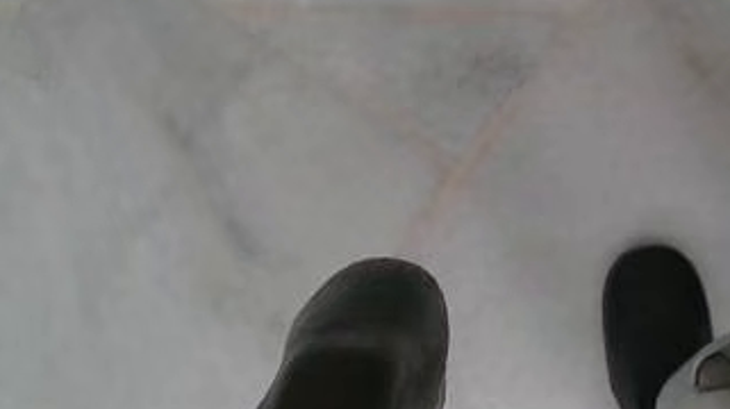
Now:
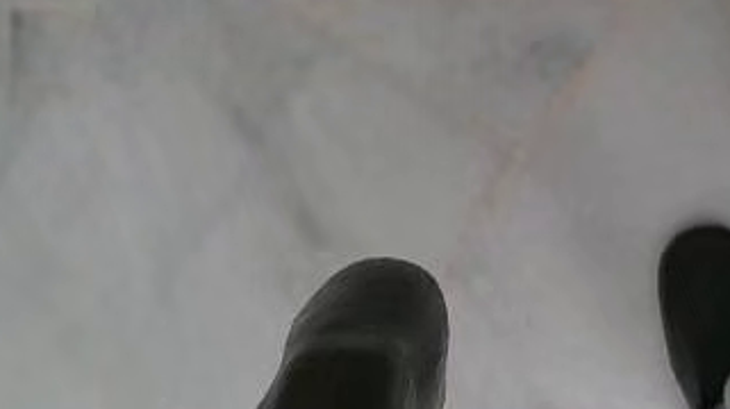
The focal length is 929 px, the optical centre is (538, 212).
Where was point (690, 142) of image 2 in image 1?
[631, 163]
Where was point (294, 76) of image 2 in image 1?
[229, 84]
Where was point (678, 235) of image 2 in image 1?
[624, 254]
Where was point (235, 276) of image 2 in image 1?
[163, 288]
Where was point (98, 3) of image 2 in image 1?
[23, 1]
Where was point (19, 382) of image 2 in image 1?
out of view
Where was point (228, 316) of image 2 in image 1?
[155, 330]
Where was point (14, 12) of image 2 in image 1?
out of view
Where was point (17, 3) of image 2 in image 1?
out of view
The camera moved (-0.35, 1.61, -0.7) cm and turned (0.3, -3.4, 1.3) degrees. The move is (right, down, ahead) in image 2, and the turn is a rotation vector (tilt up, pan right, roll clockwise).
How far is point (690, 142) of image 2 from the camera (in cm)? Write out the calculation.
Same point in image 1: (631, 163)
Lens distortion: small
Corrected for the turn = (631, 163) rotated by (-0.3, 3.4, -1.3) degrees = (686, 165)
Parallax in y = 165 − 142 = 23 px
Pixels from centre = 165 − 212 = -47 px
Depth = (focal length × move down − pixels from centre × move ahead) ÷ parallax = (929 × 1.61 − (-47) × (-0.7)) ÷ 23 = (1495.69 − 32.9) ÷ 23 = 1462.79 ÷ 23 = 63.6 cm
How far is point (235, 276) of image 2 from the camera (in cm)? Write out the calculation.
Same point in image 1: (163, 288)
Lens distortion: small
Corrected for the turn = (163, 288) rotated by (-0.3, 3.4, -1.3) degrees = (227, 299)
Parallax in y = 299 − 276 = 23 px
Pixels from centre = 299 − 212 = 87 px
Depth = (focal length × move down − pixels from centre × move ahead) ÷ parallax = (929 × 1.61 − 87 × (-0.7)) ÷ 23 = (1495.69 − (-60.9)) ÷ 23 = 1556.59 ÷ 23 = 67.7 cm
